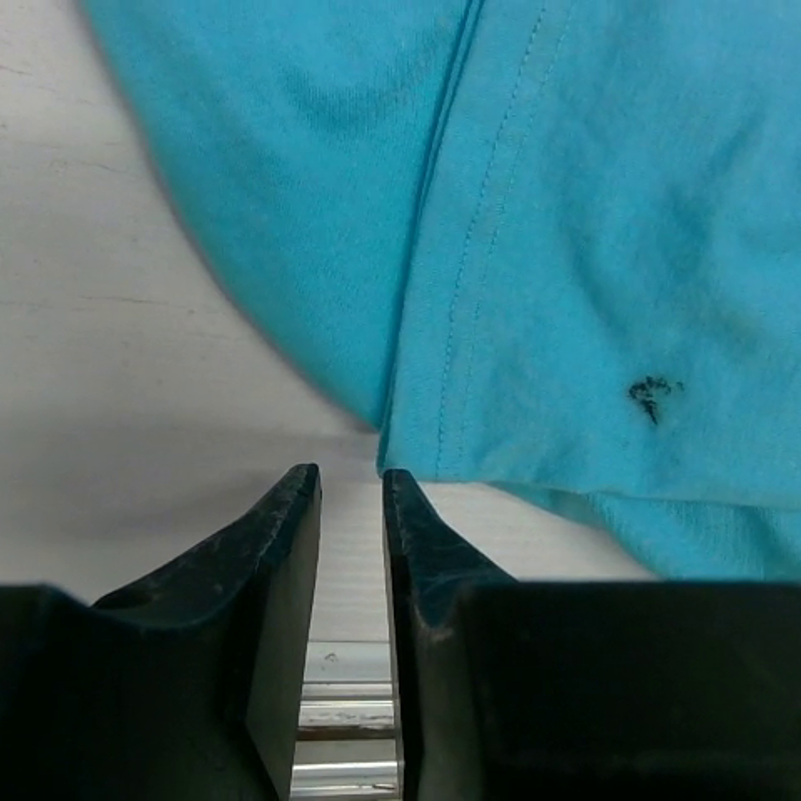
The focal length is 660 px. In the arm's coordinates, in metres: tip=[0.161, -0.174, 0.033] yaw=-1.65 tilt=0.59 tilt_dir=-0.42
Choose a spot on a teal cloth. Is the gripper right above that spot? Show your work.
Teal cloth: at (603, 251)
Where the gripper would land: (335, 447)
Error right in the image ≈ 0.061 m
Error up in the image ≈ 0.050 m
Image right, in the arm's axes = (cos(yaw), sin(yaw)) = (cos(-1.65), sin(-1.65)) = (-0.079, -0.997)
Image up, in the arm's axes = (-sin(yaw), cos(yaw)) = (0.997, -0.079)
Move = error right × image right + error up × image up = 0.061 × (-0.079, -0.997) + 0.050 × (0.997, -0.079) = (0.045, -0.065) m
Target = tip + move = (0.161, -0.174) + (0.045, -0.065) = (0.206, -0.239) m
Distance to move = √(0.045² + (-0.065)²) = 0.079 m
Lined up (within 0.02 m)? 0.079 ≥ 0.02, so no
